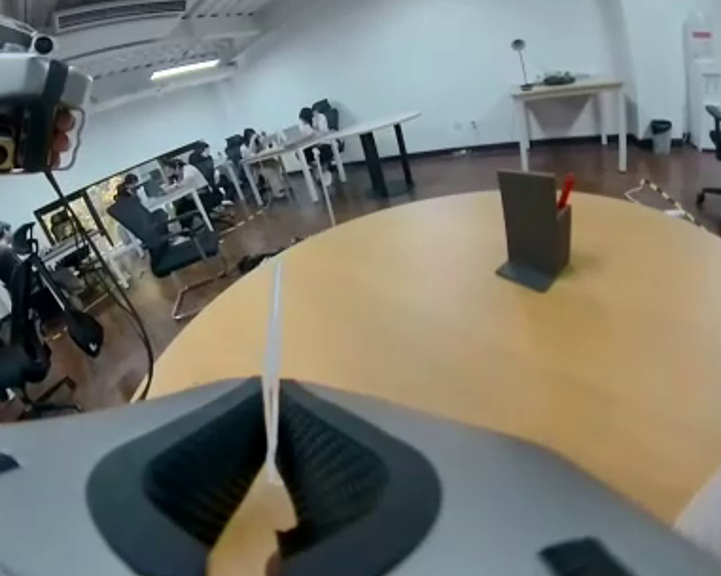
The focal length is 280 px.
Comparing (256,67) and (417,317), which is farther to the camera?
(256,67)

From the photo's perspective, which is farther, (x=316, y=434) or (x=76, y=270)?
(x=76, y=270)

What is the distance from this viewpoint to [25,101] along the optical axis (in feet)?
0.213

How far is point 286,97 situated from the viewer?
159.70 inches

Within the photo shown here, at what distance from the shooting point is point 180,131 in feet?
13.624

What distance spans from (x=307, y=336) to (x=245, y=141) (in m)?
4.400

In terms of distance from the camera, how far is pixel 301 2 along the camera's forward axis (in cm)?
281.4

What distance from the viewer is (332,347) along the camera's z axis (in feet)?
1.357

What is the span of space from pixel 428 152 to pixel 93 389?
447.7cm

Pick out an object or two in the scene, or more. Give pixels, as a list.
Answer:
- thin white card (273, 351)

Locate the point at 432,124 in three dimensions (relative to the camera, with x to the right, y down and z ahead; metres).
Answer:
(1.064, -2.104, 3.510)

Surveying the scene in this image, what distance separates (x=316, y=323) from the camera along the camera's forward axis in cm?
46.3

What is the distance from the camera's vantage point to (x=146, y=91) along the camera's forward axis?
3110 millimetres

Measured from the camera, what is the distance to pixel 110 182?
136.44 inches

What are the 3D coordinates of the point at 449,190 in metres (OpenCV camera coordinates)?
(0.903, -0.916, 2.763)

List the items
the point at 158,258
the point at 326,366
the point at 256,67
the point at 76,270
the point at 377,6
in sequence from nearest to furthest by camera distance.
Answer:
the point at 326,366 < the point at 158,258 < the point at 377,6 < the point at 76,270 < the point at 256,67

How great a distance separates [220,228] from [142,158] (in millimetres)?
2385

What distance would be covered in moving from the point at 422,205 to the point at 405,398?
54.4 cm
